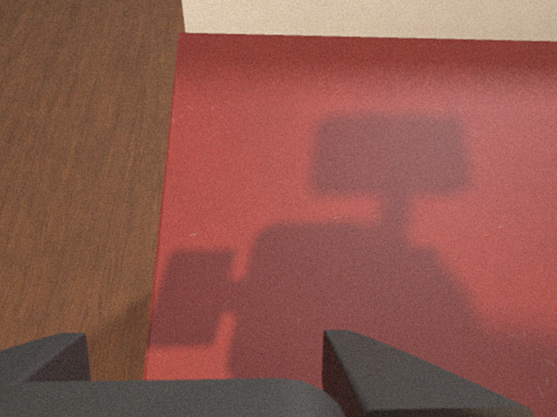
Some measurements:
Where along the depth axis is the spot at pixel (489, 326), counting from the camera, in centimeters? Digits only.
19.8
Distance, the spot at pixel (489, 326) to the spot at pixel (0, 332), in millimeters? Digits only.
845
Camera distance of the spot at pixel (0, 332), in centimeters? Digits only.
76.2
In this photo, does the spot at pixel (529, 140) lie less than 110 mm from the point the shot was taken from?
no
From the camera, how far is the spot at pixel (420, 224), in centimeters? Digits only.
22.9
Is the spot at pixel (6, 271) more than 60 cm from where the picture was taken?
yes
